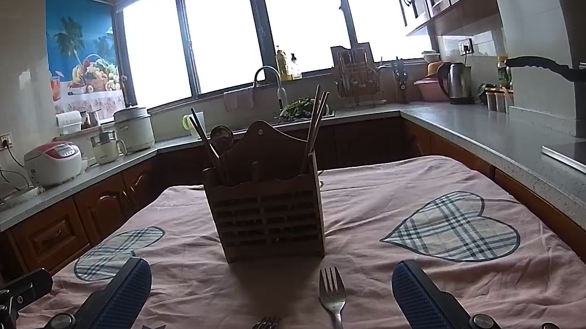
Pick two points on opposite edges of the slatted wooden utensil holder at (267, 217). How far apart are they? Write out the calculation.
Actual size ≈ 19.2 cm
Edges: (257, 122), (268, 257)
Size in the image = √((268 - 257)² + (257 - 122)²) = 135 px
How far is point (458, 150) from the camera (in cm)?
67.3
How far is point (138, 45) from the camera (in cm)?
232.3
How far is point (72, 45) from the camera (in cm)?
171.8
